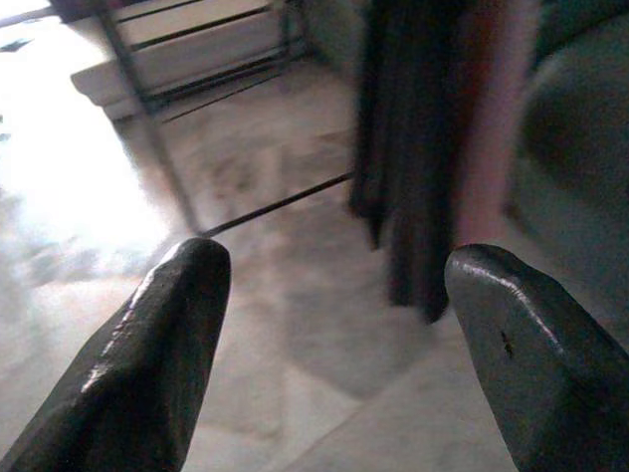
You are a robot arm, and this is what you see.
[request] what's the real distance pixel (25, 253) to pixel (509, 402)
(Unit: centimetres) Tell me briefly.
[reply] ~123.5 centimetres
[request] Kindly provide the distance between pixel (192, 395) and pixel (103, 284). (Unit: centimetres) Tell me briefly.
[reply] Roughly 97.4 centimetres in a straight line.
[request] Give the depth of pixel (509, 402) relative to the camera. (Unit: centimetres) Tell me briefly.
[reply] The depth is 7.4 centimetres.
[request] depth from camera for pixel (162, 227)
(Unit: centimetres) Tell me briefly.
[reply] Pixel (162, 227) sits about 103.0 centimetres away.
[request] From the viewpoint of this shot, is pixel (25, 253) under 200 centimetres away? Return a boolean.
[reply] true
